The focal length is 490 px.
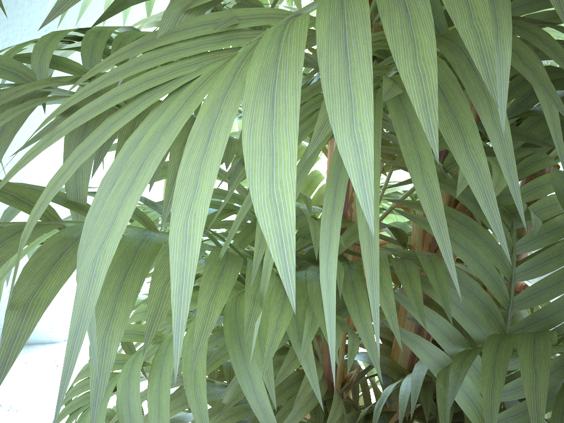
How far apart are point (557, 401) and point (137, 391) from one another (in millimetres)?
257

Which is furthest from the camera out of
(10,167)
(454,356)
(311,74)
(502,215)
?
(10,167)

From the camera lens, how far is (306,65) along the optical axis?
31 centimetres

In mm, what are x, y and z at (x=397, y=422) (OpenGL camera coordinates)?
(92, -167, -388)

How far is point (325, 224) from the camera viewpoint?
0.20 meters

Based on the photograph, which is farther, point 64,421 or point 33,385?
point 33,385

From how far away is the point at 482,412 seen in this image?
12.0 inches

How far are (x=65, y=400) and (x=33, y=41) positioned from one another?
0.67 ft

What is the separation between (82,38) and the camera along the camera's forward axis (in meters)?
0.29

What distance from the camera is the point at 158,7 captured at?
1138 mm

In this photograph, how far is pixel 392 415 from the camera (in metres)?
0.40

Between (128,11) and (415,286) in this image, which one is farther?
(128,11)

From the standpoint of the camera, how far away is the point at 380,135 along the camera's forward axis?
0.20 meters

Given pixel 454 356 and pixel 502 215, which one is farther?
pixel 502 215

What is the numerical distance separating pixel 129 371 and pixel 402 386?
0.18m

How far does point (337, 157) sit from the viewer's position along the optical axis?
0.69 ft

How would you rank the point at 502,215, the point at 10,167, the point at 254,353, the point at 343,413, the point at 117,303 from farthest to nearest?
the point at 10,167
the point at 343,413
the point at 502,215
the point at 254,353
the point at 117,303

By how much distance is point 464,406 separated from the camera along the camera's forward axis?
0.30m

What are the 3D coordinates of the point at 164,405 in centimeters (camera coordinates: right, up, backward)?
(-5, -9, -22)

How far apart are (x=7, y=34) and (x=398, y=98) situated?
3.74ft

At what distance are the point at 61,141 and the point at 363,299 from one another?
1.27 meters

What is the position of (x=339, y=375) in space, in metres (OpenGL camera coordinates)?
(0.05, -0.14, -0.40)

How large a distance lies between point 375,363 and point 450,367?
4 centimetres
